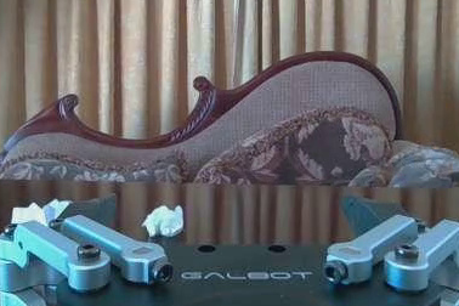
distance camera to the small white scrap near (165, 221): 535 millimetres.
the small white scrap near (165, 221) real width: 44 millimetres.
